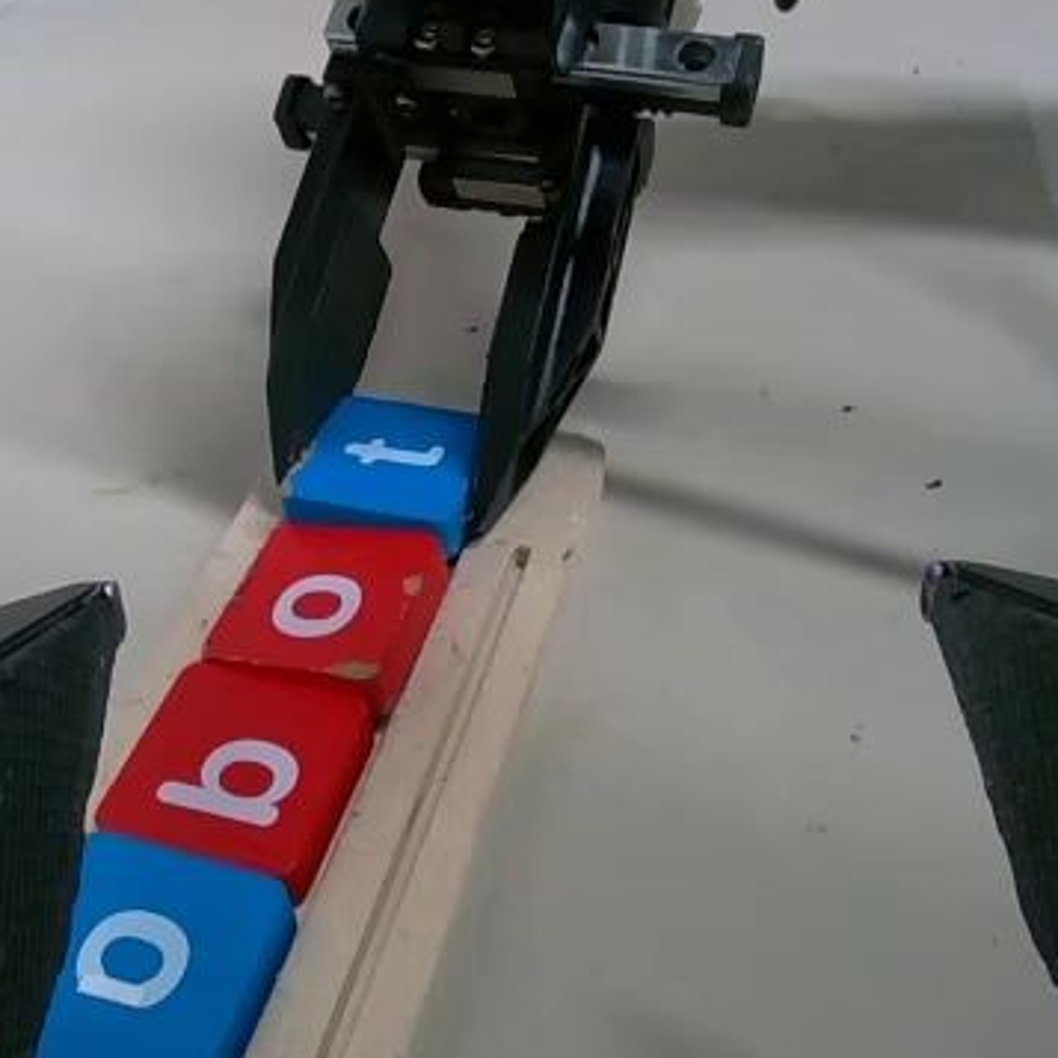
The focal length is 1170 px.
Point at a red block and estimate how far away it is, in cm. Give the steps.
Position in the image: (241, 769)
Edge pixels: (146, 730), (344, 803)
Size in the image = sqrt((344 - 146)^2 + (803 - 730)^2) = 211 px
Actual size: about 3.2 cm
Distance = focal length * actual size / size in the image = 1170 * 3.2 / 211 = 17.7 cm
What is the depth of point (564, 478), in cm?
22.1
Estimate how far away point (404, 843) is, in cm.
16.7
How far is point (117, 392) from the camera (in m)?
0.255
